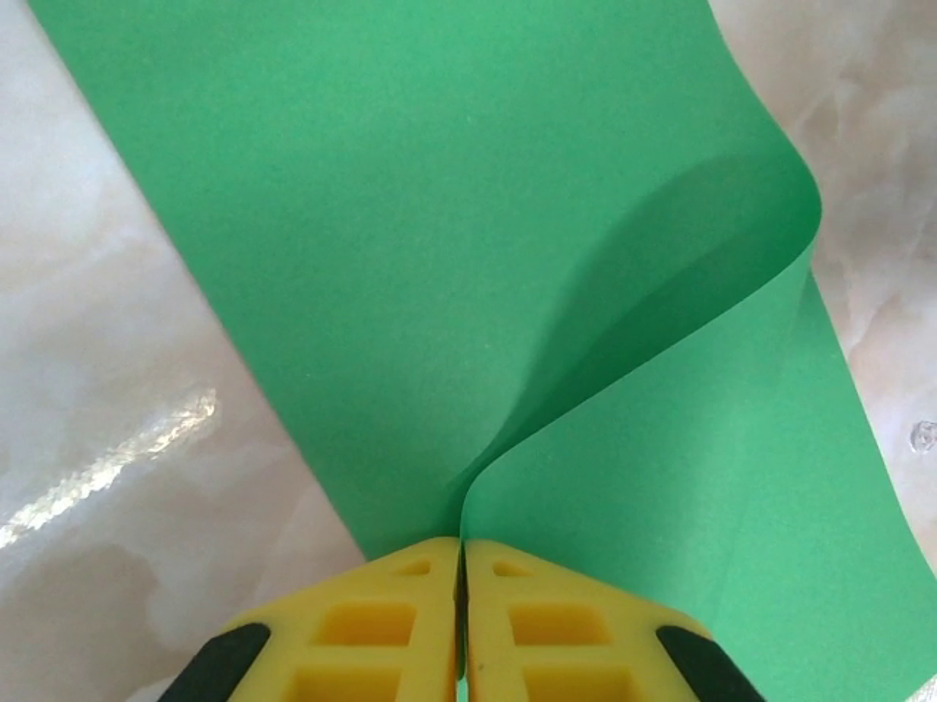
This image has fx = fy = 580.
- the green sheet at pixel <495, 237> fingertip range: 5.3 cm
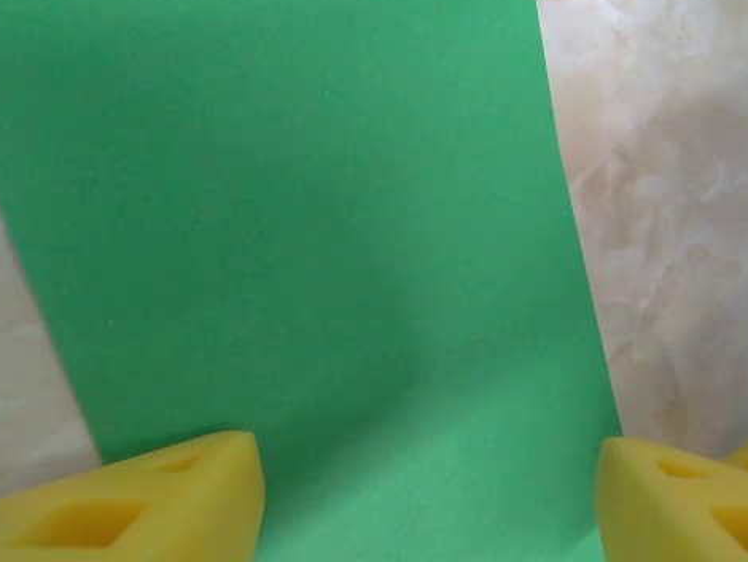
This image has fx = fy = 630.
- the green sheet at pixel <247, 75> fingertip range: 6.4 cm
